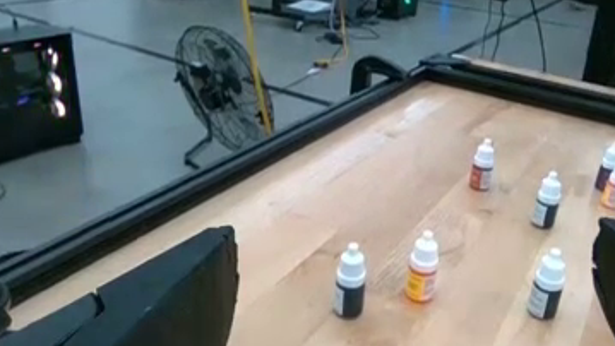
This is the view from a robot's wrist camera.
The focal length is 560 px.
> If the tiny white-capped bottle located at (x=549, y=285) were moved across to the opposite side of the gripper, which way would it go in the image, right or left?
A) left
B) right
A)
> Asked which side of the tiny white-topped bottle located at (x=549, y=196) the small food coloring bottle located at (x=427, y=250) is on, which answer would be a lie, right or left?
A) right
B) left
A)
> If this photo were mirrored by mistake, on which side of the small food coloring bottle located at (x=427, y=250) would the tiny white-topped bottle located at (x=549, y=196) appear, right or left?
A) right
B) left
B)
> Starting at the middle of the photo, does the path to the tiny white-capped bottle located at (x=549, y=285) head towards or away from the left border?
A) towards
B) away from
B)
